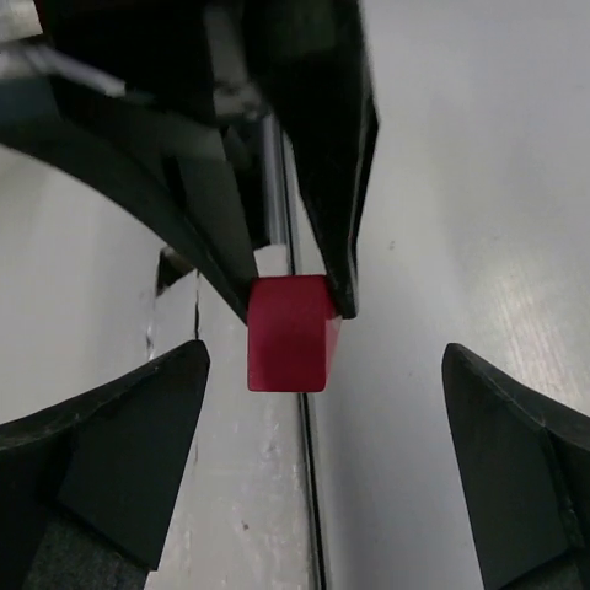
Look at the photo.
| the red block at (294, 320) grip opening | 3.2 centimetres |
